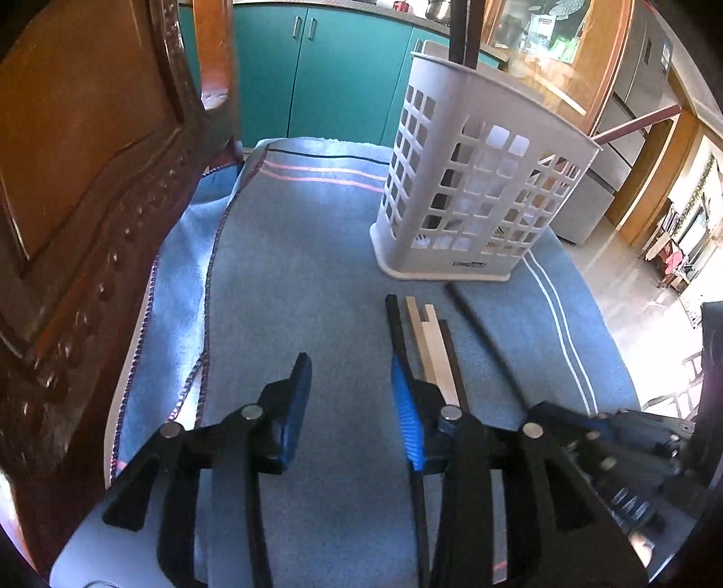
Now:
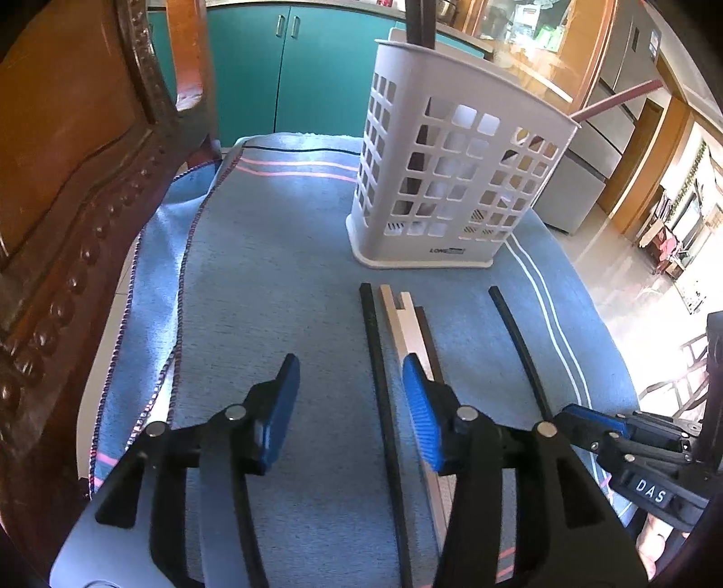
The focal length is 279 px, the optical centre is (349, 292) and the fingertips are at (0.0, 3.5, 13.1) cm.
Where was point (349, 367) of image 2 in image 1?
[372, 378]
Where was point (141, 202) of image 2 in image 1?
[169, 204]
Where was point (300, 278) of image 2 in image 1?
[326, 287]
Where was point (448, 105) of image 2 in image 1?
[483, 125]
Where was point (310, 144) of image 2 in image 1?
[334, 151]
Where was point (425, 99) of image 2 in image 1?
[463, 118]
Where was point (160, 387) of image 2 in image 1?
[186, 395]
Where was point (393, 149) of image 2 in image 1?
[428, 165]
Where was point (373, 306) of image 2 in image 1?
[398, 318]
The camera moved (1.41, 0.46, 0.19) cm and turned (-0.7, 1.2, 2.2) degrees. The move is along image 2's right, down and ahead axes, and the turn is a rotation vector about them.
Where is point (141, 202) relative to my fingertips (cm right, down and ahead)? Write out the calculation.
Match in image 1: (169, 204)
Lens distortion: too large to triangulate
Depth by eye ~ 11.5 cm
Right of the camera ~ -11.3 cm
Down from the camera ~ -4.9 cm
From the fingertips = (right, down, depth) - fingertips = (-11.3, -4.9, 11.5) - (0.0, 3.5, 13.1) = (-11.3, -8.4, -1.6) cm
Between the fingers? no
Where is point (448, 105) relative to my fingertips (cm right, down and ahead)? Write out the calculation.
Match in image 1: (483, 125)
Lens distortion: too large to triangulate
Depth by eye ~ 11.5 cm
Right of the camera ~ 5.1 cm
Down from the camera ~ -9.8 cm
From the fingertips = (right, down, depth) - fingertips = (5.1, -9.8, 11.5) - (0.0, 3.5, 13.1) = (5.1, -13.3, -1.6) cm
Between the fingers? no
